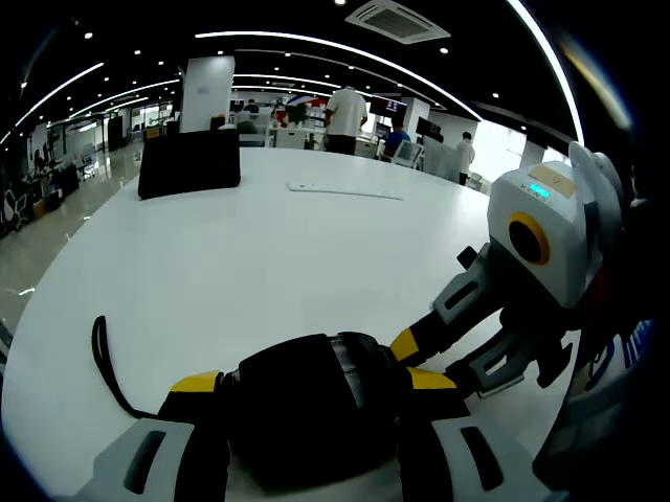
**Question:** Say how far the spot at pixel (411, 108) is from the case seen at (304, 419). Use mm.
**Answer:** 6628 mm

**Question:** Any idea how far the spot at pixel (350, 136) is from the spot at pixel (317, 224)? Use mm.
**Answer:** 2608 mm

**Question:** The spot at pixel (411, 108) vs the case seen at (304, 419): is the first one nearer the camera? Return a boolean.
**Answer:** false

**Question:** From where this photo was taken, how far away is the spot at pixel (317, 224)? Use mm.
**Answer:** 325 mm

